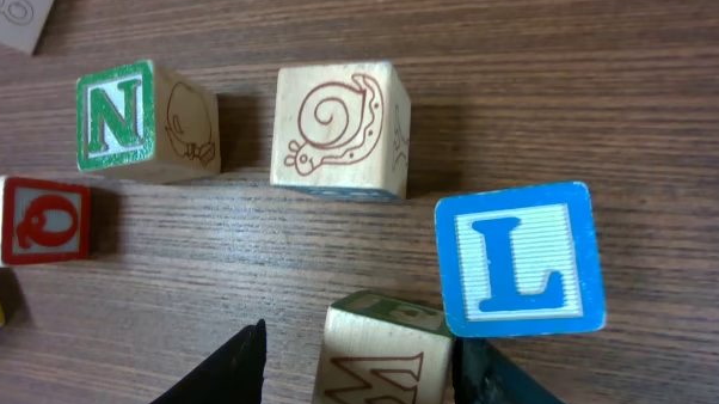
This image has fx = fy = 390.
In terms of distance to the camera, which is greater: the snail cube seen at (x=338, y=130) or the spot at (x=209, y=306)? The spot at (x=209, y=306)
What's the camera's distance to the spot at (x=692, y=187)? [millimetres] Approx. 102 millimetres
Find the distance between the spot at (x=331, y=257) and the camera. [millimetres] Approx. 127 millimetres
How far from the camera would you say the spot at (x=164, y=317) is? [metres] Approx. 0.142 metres
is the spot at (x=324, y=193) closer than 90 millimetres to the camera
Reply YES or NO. NO
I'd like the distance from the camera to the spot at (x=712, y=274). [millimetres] Approx. 99 millimetres
